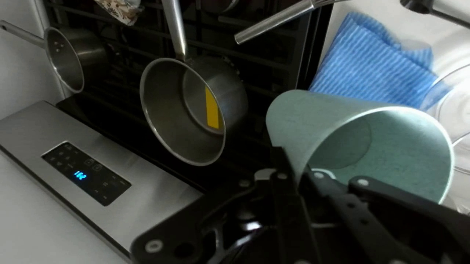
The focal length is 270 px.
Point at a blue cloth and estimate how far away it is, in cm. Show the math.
Position in the image: (371, 70)
Edge pixels: (329, 48), (425, 96)
Apparent span = √((425 - 329)² + (96 - 48)²) = 107 px
True span ≈ 14.2 cm
Distance = focal length · true span / apparent span = 270 · 14.2 / 107 = 35.8 cm
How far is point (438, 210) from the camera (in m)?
0.101
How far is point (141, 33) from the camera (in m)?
0.585
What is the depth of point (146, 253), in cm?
8.1
